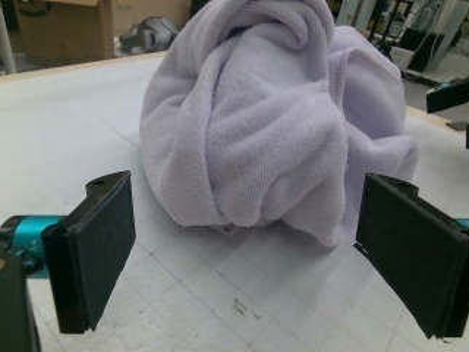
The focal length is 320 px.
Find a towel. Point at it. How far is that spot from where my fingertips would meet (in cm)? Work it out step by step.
Where the fingertips would meet: at (242, 197), depth ≈ 11.4 cm
Towel: at (274, 106), depth ≈ 15.9 cm
Ahead = object depth − fingertip depth = 15.9 − 11.4 = 4.5 cm
Right of the fingertips ≈ 2.0 cm
Down from the fingertips ≈ -4.2 cm
Total distance = √(ahead² + right² + down²) = √(4.5² + 2.0² + (-4.2)²) = 6.5 cm
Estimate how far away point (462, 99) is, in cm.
30.6
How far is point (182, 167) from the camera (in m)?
0.16
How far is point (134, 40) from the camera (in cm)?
235.6
